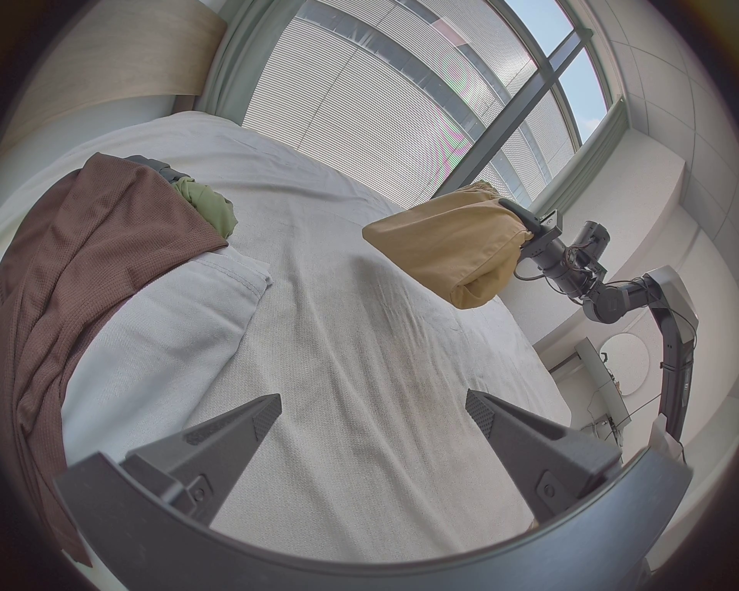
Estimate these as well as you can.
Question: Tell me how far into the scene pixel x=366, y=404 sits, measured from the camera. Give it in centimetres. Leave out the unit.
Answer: 20.9

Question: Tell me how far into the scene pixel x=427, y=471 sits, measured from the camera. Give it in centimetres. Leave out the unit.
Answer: 18.1

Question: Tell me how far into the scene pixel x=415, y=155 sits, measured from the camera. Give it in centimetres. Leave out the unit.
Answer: 109.5

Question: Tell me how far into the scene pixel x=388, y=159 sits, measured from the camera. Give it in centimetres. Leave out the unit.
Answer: 108.5

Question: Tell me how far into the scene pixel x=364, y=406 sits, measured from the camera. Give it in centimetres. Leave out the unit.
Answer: 20.5

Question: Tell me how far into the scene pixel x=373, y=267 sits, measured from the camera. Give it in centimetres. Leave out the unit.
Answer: 41.8

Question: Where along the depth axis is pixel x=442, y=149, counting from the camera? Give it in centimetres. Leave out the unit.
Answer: 109.5

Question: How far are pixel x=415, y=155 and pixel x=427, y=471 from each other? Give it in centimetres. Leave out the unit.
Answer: 145.1

